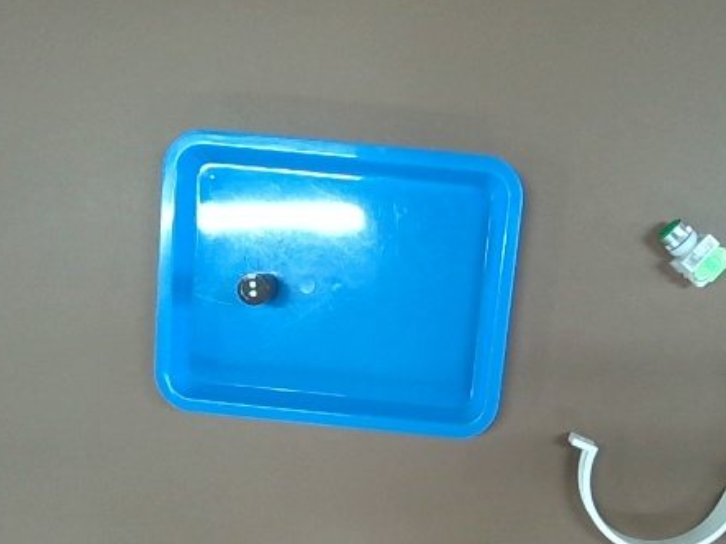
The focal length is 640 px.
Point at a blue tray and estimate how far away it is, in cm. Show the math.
Location: (381, 249)
Endpoints: (159, 267), (510, 300)
Span in the image = sqrt((510 - 159)^2 + (300 - 267)^2) = 353 px
True span ≈ 33.2 cm
Depth = focal length * true span / span in the image = 640 * 33.2 / 353 = 60.2 cm
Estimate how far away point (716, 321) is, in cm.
62.2
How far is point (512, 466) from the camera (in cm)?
64.8
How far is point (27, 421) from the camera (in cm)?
65.2
